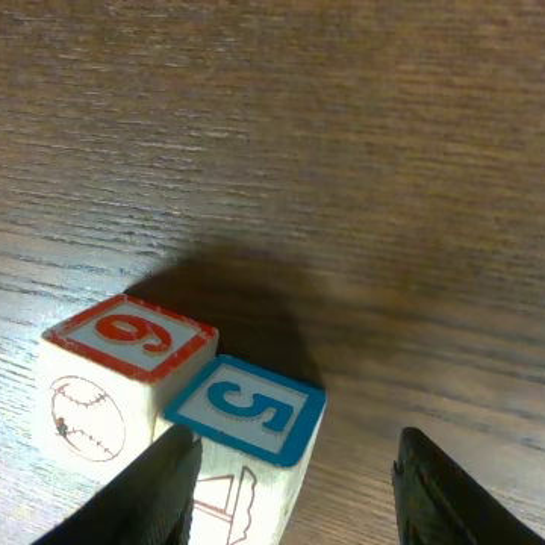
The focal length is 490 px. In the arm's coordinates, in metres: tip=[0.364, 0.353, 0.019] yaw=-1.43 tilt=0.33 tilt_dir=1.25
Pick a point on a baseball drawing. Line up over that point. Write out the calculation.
Baseball drawing: at (88, 417)
Spot straight below the gripper: (292, 451)
Offset right in the image ≈ -0.044 m
Offset up in the image ≈ 0.001 m
Image right, in the arm's axes = (cos(yaw), sin(yaw)) = (cos(-1.43), sin(-1.43)) = (0.140, -0.990)
Image up, in the arm's axes = (-sin(yaw), cos(yaw)) = (0.990, 0.140)
Move = offset right × image right + offset up × image up = -0.044 × (0.140, -0.990) + 0.001 × (0.990, 0.140) = (-0.005, 0.044) m
Target = tip + move = (0.364, 0.353) + (-0.005, 0.044) = (0.359, 0.397) m
Length of the move = √((-0.005)² + 0.044²) = 0.044 m
Lined up to begin with (within 0.02 m)? 0.044 ≥ 0.02, so no
